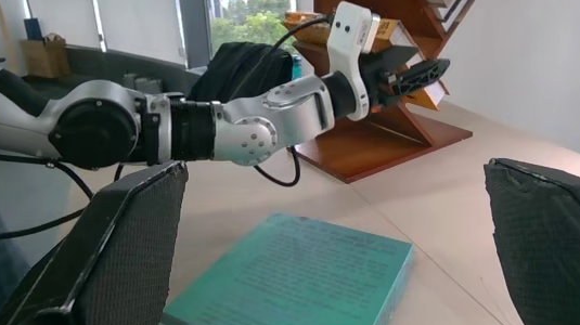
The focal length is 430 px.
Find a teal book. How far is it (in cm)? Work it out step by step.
Location: (291, 313)
Opposite edges: (174, 302), (398, 302)
Size in pixels = 398 - 174 = 224 px
Physical size: about 19.3 cm
Depth = focal length * physical size / size in pixels = 430 * 19.3 / 224 = 37.0 cm
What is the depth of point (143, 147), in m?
0.376
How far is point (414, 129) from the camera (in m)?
0.669
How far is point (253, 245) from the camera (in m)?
0.425
